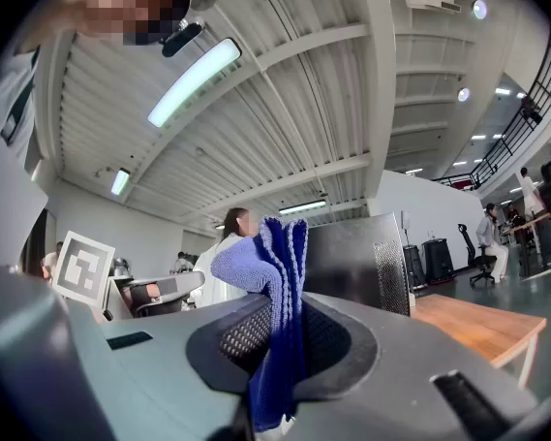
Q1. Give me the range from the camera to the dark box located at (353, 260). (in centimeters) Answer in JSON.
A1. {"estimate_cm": 33.1}

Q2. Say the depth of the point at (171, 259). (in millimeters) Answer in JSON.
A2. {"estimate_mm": 4089}

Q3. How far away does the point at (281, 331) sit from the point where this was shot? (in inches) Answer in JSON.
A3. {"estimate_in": 3.0}

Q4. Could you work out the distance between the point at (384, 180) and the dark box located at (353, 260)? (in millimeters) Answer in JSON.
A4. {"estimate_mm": 4428}

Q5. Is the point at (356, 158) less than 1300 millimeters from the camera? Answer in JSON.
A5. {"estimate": false}

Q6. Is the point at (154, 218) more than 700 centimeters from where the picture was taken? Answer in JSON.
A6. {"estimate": false}

